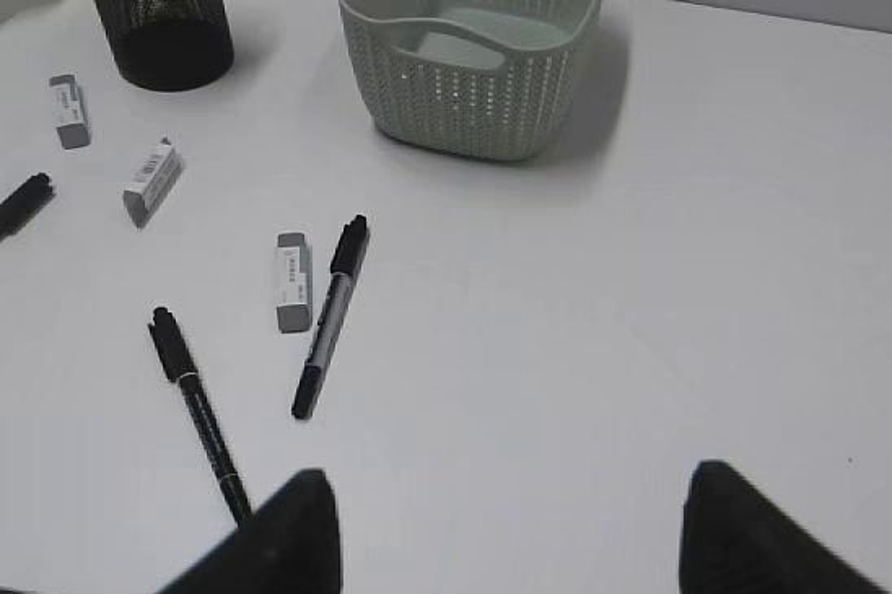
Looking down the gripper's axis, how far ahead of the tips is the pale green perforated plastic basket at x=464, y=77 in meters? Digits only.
0.384
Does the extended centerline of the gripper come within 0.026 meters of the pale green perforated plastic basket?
Nope
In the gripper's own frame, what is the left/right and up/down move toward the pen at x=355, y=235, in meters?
0.085 left, then 0.051 down
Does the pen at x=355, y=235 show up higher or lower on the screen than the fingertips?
Higher
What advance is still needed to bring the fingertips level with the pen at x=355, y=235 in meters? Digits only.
0.348
